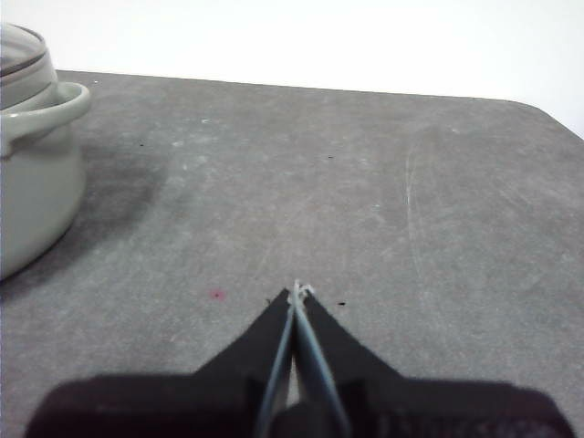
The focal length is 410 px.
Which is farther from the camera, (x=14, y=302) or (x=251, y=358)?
(x=14, y=302)

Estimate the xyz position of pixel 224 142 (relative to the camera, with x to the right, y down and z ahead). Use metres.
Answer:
(-0.093, -0.093, 0.510)

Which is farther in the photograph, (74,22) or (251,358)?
(74,22)

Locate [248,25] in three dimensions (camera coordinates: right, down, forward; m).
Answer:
(-0.082, -0.311, 0.667)

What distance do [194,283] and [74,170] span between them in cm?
12.6

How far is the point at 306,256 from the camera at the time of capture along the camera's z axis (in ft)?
1.10

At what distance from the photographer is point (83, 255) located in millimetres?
319

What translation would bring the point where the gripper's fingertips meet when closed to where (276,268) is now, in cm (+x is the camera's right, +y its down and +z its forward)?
(-1.7, 1.4, 18.7)

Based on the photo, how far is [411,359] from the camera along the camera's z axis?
25.8cm

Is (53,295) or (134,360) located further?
(53,295)

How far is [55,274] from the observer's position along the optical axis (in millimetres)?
300

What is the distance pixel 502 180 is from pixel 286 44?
0.41 m

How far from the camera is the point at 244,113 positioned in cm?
59.7

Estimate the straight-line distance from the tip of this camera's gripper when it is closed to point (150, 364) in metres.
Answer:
0.15

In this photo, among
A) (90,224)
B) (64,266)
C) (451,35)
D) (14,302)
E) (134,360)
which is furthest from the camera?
(451,35)

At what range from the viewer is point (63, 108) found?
245 millimetres

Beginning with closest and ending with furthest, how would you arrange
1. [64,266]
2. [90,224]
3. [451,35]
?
1. [64,266]
2. [90,224]
3. [451,35]

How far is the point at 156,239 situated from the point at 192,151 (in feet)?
0.57

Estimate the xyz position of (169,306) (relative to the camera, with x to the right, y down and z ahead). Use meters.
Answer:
(-0.089, 0.061, 0.282)

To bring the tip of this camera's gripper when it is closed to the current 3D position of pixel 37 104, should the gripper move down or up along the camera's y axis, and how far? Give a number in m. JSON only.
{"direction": "up", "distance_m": 0.098}

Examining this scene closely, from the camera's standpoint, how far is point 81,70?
2.362 ft

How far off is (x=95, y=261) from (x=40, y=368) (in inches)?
3.75

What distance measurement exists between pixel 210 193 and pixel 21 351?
20.8 centimetres

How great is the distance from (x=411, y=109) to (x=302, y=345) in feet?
2.03

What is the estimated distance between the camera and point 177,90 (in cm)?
66.1

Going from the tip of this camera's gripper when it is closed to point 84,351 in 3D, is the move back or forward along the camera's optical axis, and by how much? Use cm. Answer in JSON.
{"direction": "forward", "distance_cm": 11.3}

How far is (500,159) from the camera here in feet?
1.70
